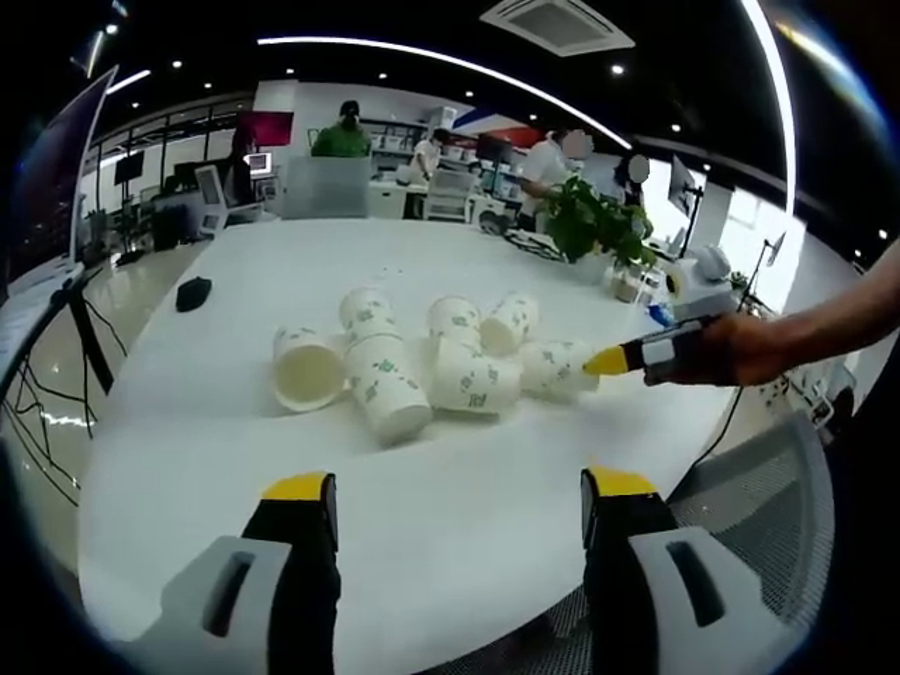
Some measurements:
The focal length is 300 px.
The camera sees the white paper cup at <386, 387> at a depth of two hundred forty-three millimetres.
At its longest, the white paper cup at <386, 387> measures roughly one hundred one millimetres.
